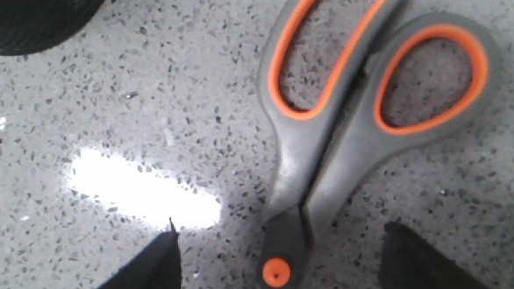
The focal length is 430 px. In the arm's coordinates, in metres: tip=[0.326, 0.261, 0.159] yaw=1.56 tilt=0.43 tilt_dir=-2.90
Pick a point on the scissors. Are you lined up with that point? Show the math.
Scissors: pixel (318, 176)
Where the gripper would land: (297, 237)
Gap right in the picture ≈ 0.009 m
Gap up in the picture ≈ 0.021 m
Picture right, in the arm's axes = (cos(yaw), sin(yaw)) = (cos(1.56), sin(1.56)) = (0.011, 1.000)
Picture up, in the arm's axes = (-sin(yaw), cos(yaw)) = (-1.000, 0.011)
Move = gap right · picture right + gap up · picture up = 0.009 · (0.011, 1.000) + 0.021 · (-1.000, 0.011) = (-0.021, 0.009) m
Target = tip + move = (0.326, 0.261) + (-0.021, 0.009) = (0.305, 0.270) m
Distance to move = √((-0.021)² + 0.009²) = 0.023 m
Lined up (within 0.02 m)? 0.023 ≥ 0.02, so no
